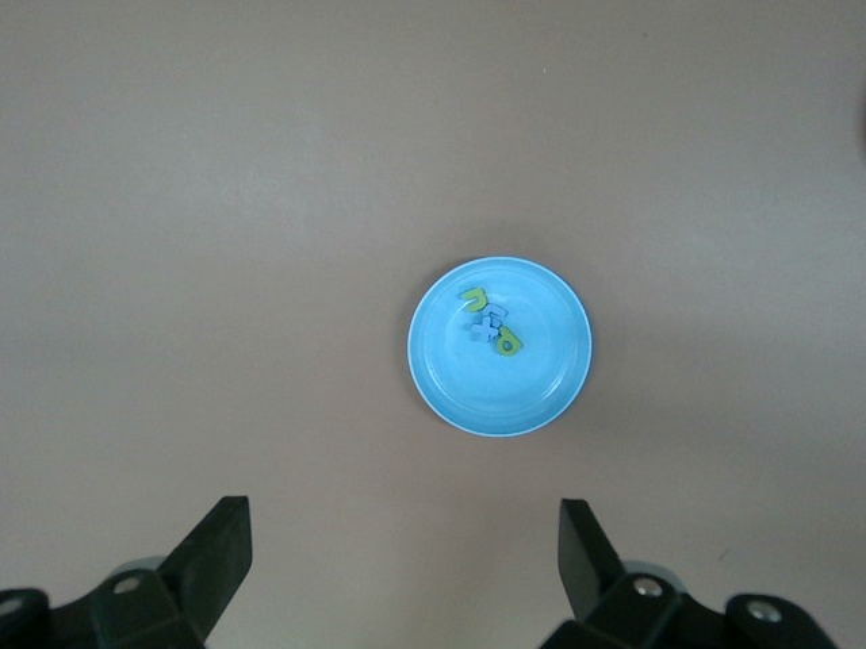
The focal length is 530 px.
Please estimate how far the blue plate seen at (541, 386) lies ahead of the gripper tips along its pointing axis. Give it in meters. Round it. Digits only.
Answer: 0.43
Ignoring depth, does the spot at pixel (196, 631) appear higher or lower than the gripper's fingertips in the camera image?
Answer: lower
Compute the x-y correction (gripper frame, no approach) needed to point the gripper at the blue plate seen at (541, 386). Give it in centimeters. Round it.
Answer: 13 to the right, 4 down
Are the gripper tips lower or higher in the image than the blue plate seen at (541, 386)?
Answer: lower
